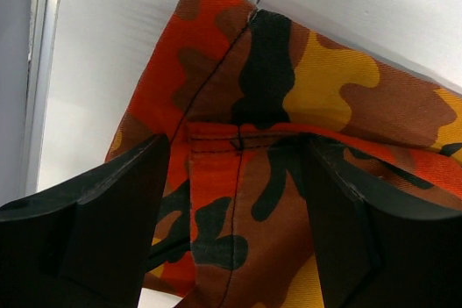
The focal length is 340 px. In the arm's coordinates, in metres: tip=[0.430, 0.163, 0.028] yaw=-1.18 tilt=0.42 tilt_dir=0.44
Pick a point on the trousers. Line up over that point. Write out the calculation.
Trousers: pixel (259, 89)
Where the gripper would land: (234, 142)
Offset right in the picture ~ 0.010 m
Offset up in the picture ~ 0.027 m
Picture right, in the arm's axes = (cos(yaw), sin(yaw)) = (cos(-1.18), sin(-1.18)) = (0.381, -0.925)
Picture up, in the arm's axes = (-sin(yaw), cos(yaw)) = (0.925, 0.381)
Move = offset right * picture right + offset up * picture up = 0.010 * (0.381, -0.925) + 0.027 * (0.925, 0.381) = (0.029, 0.001) m
New position = tip + move = (0.430, 0.163) + (0.029, 0.001) = (0.459, 0.164) m
Distance to move = sqrt(0.029**2 + 0.001**2) = 0.029 m
Lined up already (within 0.02 m)? 0.029 >= 0.02, so no
